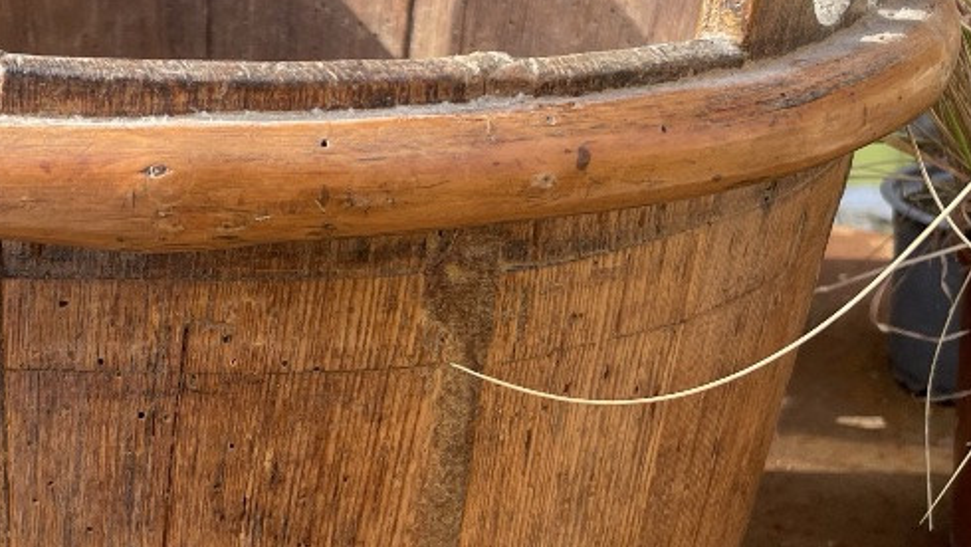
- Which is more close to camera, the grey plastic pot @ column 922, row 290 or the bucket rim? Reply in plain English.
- The bucket rim.
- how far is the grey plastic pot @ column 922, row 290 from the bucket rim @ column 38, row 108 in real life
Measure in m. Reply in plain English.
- ~0.663 metres
